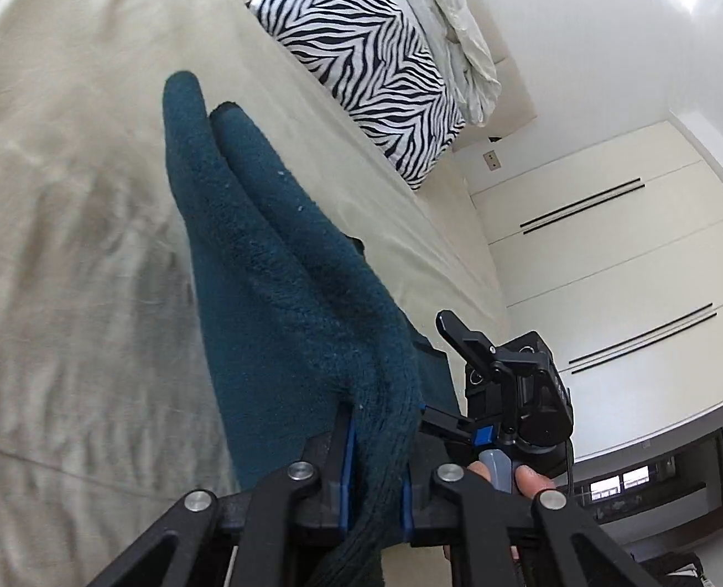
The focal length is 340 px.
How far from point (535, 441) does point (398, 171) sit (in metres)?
0.660

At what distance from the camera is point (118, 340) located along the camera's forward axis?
13.9cm

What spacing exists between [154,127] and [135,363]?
0.179m

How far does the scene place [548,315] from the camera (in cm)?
168.9

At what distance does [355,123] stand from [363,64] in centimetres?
13.1

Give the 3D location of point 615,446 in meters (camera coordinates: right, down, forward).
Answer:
(1.257, 0.736, 1.198)

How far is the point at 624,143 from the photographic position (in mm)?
1679

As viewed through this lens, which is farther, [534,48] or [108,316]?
[534,48]

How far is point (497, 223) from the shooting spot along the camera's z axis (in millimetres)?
2133

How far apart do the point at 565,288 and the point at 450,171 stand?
38.65 inches

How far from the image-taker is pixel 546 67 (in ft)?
4.627

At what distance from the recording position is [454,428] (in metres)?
0.255

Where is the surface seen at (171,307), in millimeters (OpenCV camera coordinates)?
(-111, 7, 175)

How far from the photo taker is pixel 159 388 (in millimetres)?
151

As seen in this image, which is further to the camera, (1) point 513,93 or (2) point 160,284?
(1) point 513,93

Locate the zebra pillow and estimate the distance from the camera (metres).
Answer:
[372, 63], 0.571 metres

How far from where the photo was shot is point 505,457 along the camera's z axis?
0.206 m

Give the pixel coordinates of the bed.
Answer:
[40, 266]

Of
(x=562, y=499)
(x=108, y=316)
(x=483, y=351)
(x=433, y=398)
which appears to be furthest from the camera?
(x=433, y=398)
